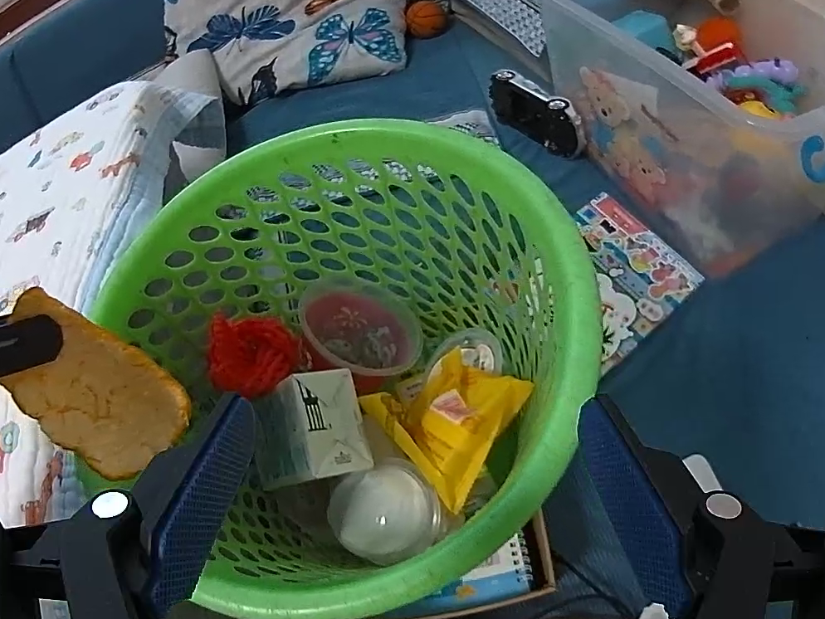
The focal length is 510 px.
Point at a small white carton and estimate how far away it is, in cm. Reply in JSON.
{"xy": [317, 428], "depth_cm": 28.7}
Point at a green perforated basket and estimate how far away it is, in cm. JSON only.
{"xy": [545, 221], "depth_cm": 23.1}
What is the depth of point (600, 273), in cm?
55.6
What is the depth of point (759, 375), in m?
0.439
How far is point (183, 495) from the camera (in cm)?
7.6
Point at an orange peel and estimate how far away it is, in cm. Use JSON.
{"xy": [97, 387], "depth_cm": 16.9}
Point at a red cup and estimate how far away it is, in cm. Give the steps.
Position in the image: (360, 330)
Endpoints: (304, 295), (413, 364)
Size in the image = sqrt((413 - 304)**2 + (364 - 295)**2) = 129 px
Physical size ~ 9.4 cm
Depth = focal length * physical size / size in the image = 510 * 9.4 / 129 = 37.2 cm
